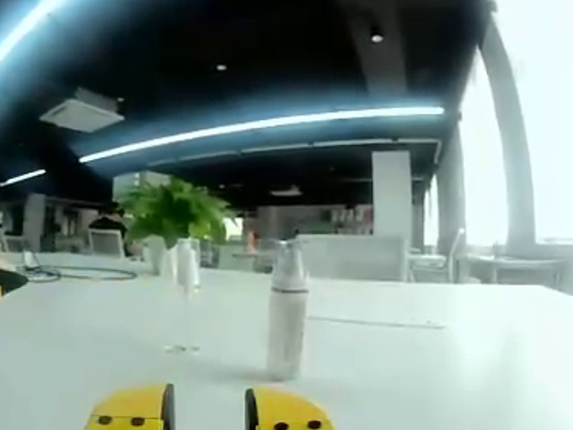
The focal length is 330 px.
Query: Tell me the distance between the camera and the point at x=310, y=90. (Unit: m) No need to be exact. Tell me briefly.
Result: 3.5 m or so.
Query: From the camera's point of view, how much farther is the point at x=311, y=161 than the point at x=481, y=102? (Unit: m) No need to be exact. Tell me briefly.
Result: It's 2.5 m farther away.
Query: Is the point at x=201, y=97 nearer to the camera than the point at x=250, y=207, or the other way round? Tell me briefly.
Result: The point at x=201, y=97, I think.
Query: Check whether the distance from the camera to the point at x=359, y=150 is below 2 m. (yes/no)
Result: no
